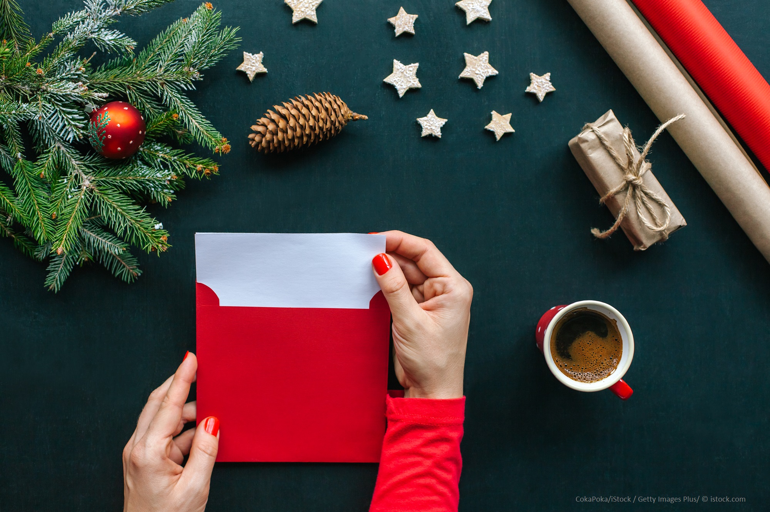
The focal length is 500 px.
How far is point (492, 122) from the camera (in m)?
0.454
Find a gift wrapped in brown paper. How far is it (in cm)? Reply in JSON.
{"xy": [626, 181], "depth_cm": 42.2}
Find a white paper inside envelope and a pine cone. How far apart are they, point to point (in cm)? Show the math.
White paper inside envelope: pixel (288, 269), depth ≈ 42.2 cm
Pine cone: pixel (301, 123), depth ≈ 41.6 cm
Gap in the image plane ≈ 12.2 cm
Depth gap = 42.2 − 41.6 = 0.6 cm
Total distance = √(gap in the image plane² + depth gap²) = √(12.2² + 0.6²) = 12.2 cm
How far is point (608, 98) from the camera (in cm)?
46.0
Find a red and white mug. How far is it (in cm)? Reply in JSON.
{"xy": [610, 378], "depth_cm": 41.1}
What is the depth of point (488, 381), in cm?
46.2
